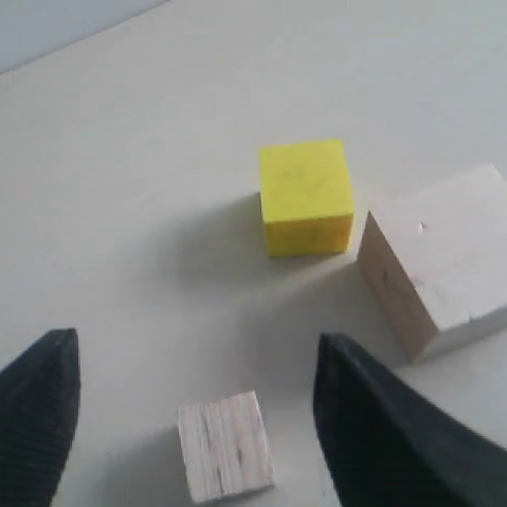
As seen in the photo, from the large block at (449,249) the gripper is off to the left.
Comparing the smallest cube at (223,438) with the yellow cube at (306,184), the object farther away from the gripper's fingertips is the yellow cube.
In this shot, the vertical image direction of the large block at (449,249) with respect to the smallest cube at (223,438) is up.
